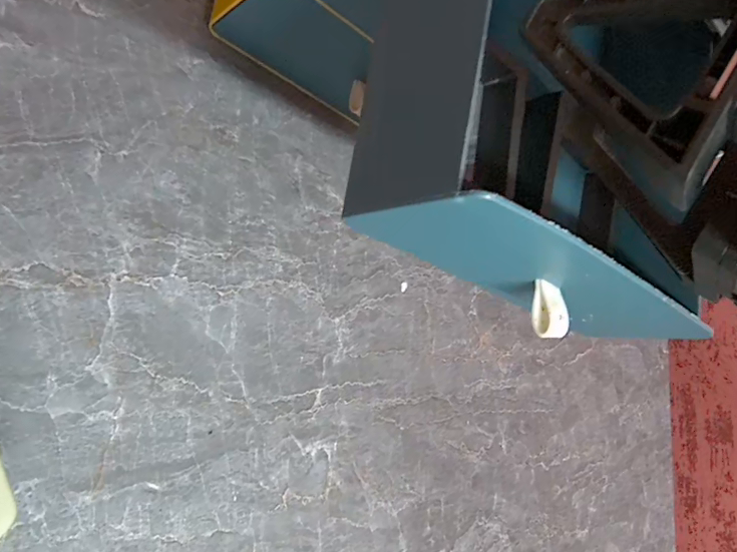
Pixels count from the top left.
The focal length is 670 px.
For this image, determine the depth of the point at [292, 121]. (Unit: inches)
16.9 inches.
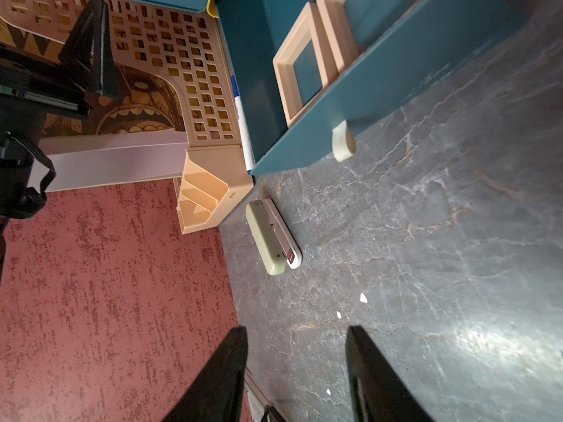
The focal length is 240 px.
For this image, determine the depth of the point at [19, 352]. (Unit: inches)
20.5 inches.
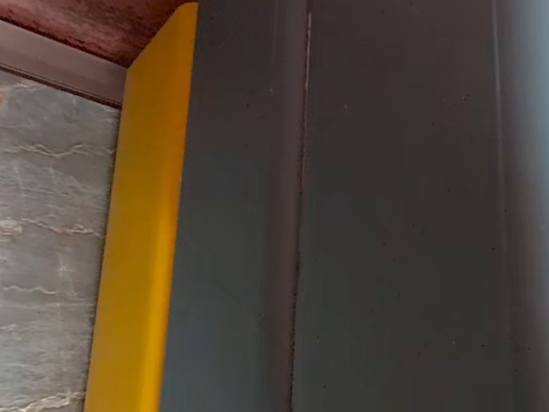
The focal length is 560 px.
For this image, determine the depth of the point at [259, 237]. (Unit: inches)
6.3 inches.
